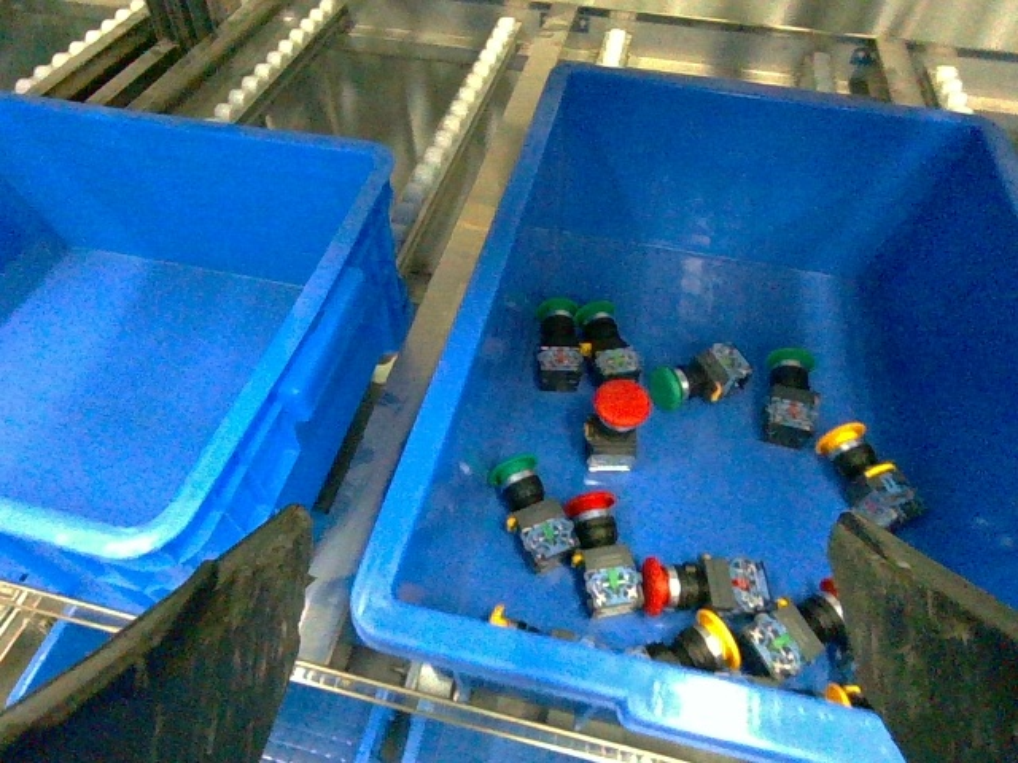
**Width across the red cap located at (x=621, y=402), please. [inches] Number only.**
1.6

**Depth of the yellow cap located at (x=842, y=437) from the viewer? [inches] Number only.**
19.0

